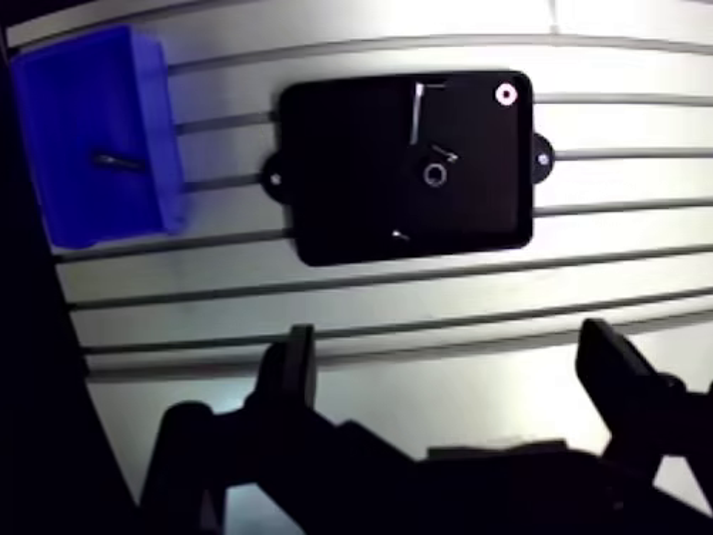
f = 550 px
Prompt: How wide should I open the fingers to get around the black tray?
Response: 6.0 inches.

Prompt: Can you estimate how far the slim rod located at (416, 111) is from the black tray located at (350, 214)?
Response: 3.9 inches.

Prompt: Roughly how long would you say the black tray is?
Response: 9.7 inches.

Prompt: Between the washer located at (507, 94) and the blue bin located at (158, 127), what's the distance?
Response: 10.8 inches.

